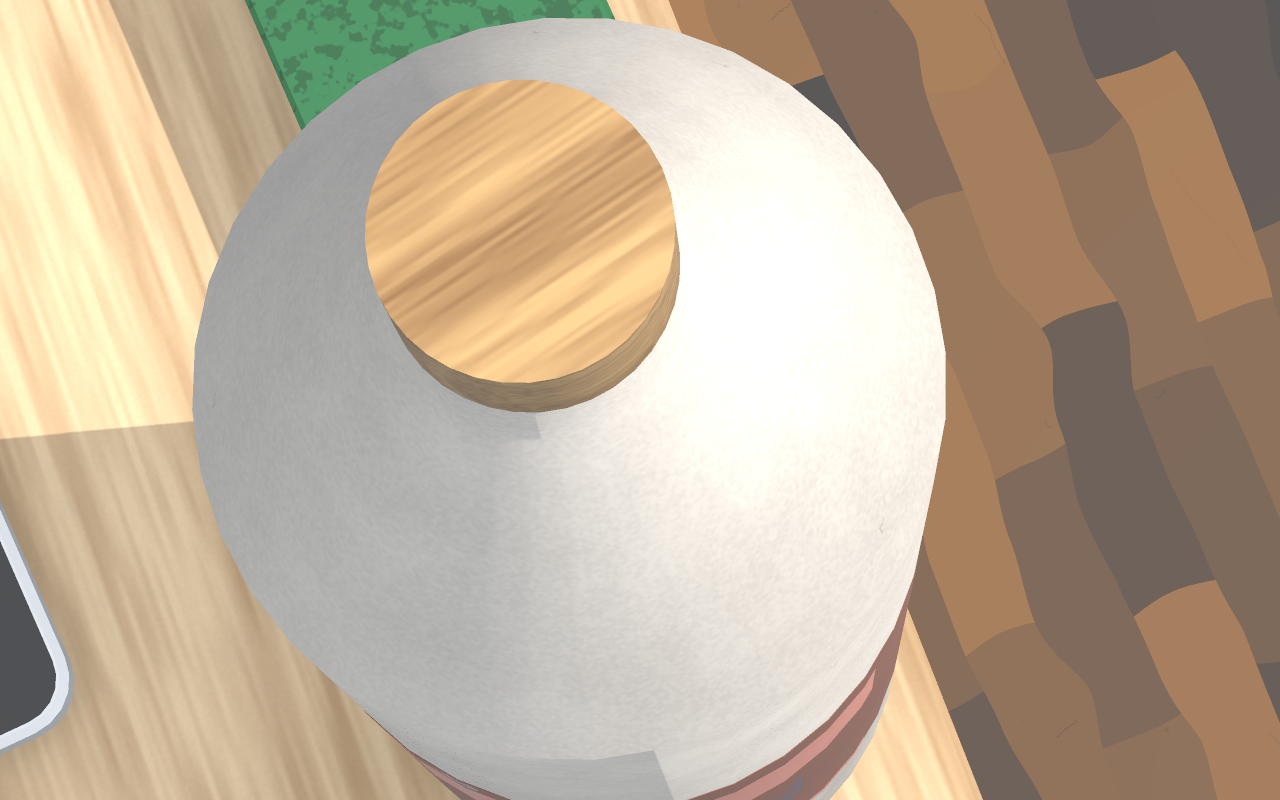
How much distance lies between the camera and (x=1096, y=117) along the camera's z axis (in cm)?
143.0

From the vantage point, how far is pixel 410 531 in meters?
0.413

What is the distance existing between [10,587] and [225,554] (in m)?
0.038

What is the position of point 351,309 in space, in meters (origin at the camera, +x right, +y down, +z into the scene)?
(-0.030, -0.010, 0.405)

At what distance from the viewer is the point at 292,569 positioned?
0.435m

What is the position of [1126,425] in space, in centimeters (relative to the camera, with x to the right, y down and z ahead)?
(17.8, 0.9, 140.9)

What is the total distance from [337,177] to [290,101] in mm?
231

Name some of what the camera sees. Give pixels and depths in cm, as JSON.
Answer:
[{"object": "bottle", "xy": [580, 415], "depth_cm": 38.8}]

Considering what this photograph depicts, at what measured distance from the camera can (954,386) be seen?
141.4cm

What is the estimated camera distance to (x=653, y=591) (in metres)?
0.417

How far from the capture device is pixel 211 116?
69.7 centimetres

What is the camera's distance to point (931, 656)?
4.581 feet

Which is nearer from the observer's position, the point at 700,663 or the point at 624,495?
the point at 624,495

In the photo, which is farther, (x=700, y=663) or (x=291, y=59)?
(x=291, y=59)

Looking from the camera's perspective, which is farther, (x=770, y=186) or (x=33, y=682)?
(x=33, y=682)

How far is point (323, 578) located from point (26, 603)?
0.833 ft

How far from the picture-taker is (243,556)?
1.455 feet

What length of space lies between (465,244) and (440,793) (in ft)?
1.029
